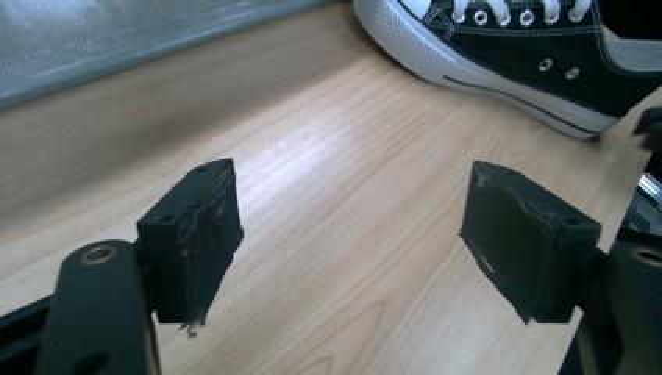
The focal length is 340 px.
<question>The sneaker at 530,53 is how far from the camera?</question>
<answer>roughly 9.8 in</answer>
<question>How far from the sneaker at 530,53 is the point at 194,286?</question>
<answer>roughly 10.9 in</answer>
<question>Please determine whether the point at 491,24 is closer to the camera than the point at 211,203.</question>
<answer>no</answer>
